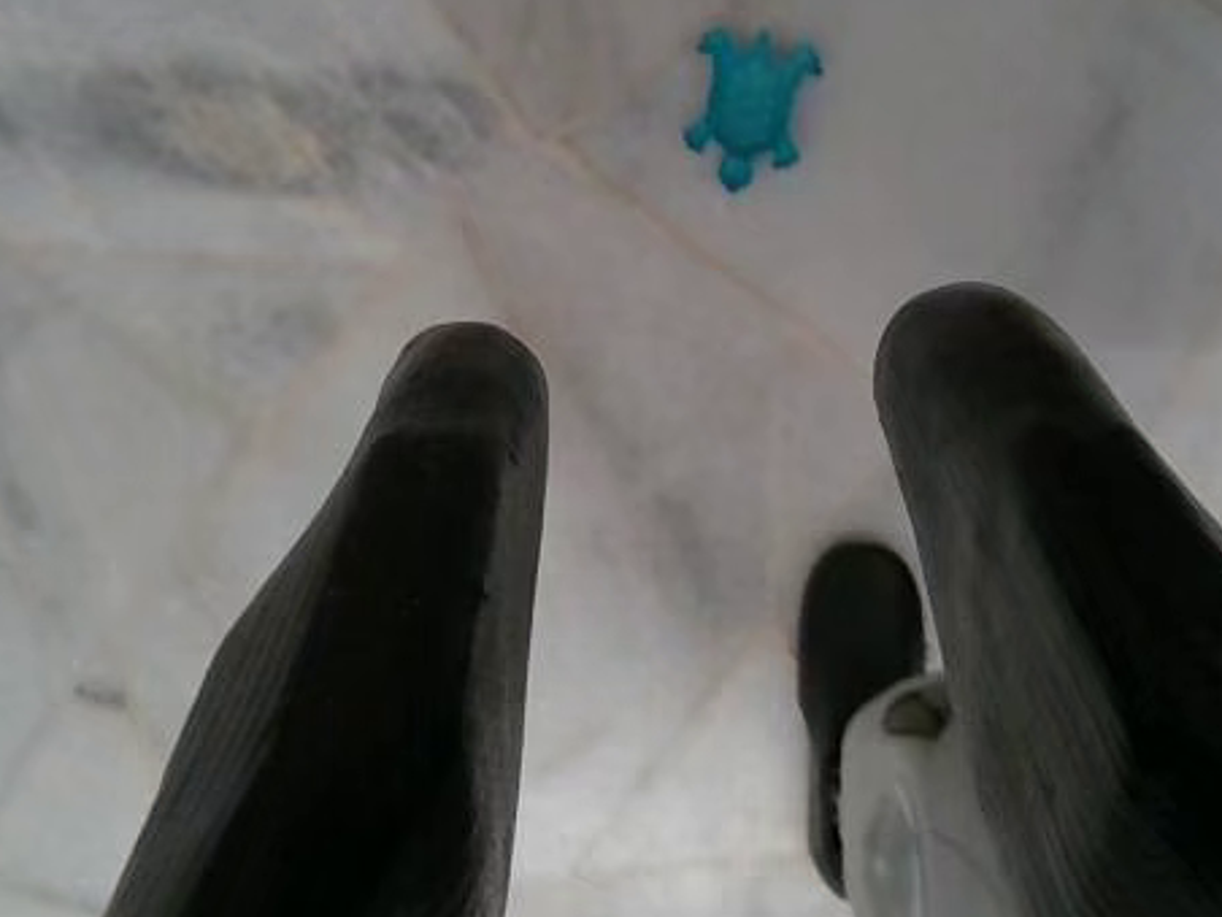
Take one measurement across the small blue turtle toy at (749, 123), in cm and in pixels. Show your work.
True size ≈ 9.2 cm
Edge pixels: (739, 189), (763, 31)
Size in the image = √((763 − 739)² + (189 − 31)²) = 160 px
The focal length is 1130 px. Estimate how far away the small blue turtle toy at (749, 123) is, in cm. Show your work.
Distance = focal length × true size ÷ size in the image = 1130 × 9.2 ÷ 160 = 65.0 cm
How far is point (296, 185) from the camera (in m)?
0.668
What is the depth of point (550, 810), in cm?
64.6
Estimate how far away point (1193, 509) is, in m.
0.075
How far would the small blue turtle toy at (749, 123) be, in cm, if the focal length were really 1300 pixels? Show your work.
Distance = focal length × true size ÷ size in the image = 1300 × 9.2 ÷ 160 = 74.7 cm
